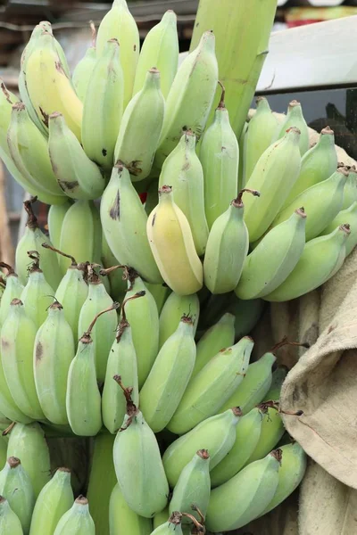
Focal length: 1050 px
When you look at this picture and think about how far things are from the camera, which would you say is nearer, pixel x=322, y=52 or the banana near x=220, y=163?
the banana near x=220, y=163

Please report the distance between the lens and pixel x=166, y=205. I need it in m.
0.93 m

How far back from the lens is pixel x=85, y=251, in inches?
41 in

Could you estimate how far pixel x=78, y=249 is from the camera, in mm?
1036 mm

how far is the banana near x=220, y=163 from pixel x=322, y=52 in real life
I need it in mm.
374 mm

